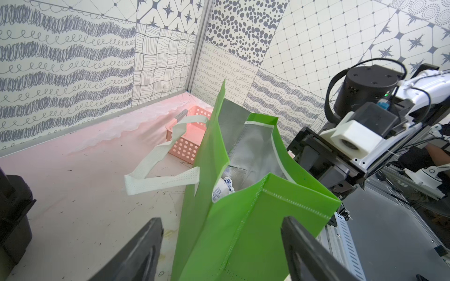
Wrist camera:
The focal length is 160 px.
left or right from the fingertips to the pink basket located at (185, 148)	left
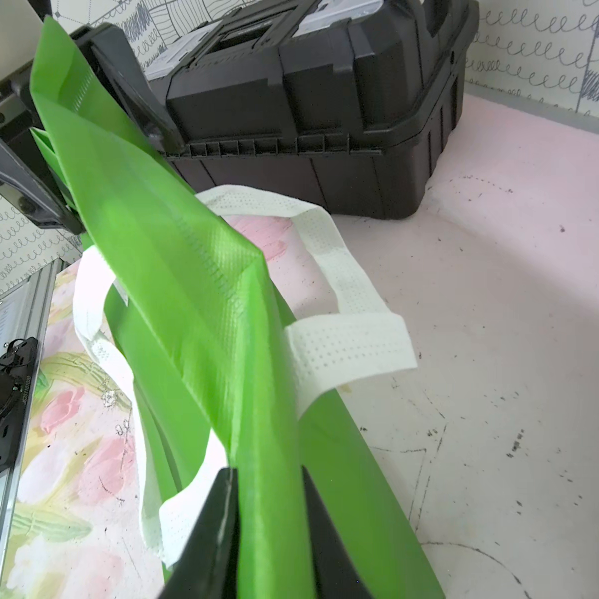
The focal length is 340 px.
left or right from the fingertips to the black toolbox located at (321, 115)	right
